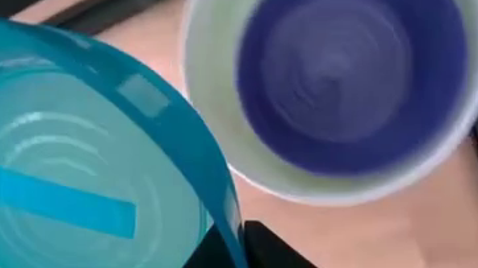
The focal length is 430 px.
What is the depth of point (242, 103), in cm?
25.9
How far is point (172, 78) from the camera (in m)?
0.29
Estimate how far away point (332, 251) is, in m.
0.30
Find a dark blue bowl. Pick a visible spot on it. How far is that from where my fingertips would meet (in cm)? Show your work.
Where the fingertips would meet: at (245, 244), depth ≈ 10.9 cm
Dark blue bowl: at (354, 50), depth ≈ 25.9 cm
Ahead = object depth - fingertip depth = 25.9 - 10.9 = 15.0 cm
Right of the fingertips ≈ 8.1 cm
Down from the fingertips ≈ -9.2 cm
Total distance = √(ahead² + right² + down²) = √(15.0² + 8.1² + (-9.2)²) = 19.4 cm
